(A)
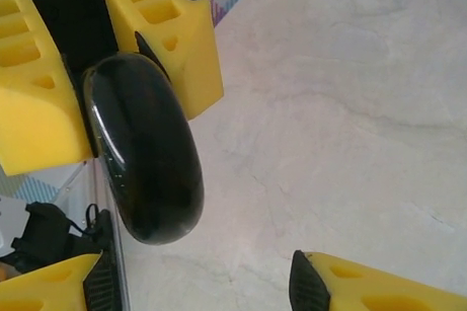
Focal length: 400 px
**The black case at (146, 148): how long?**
About 1.8 in, I think.

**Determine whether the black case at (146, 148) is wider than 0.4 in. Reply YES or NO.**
YES

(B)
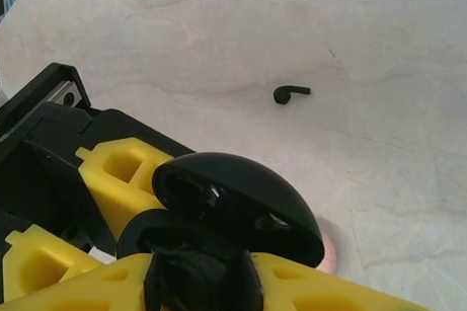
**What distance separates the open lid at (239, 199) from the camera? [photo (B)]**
Estimated at 4.0 in.

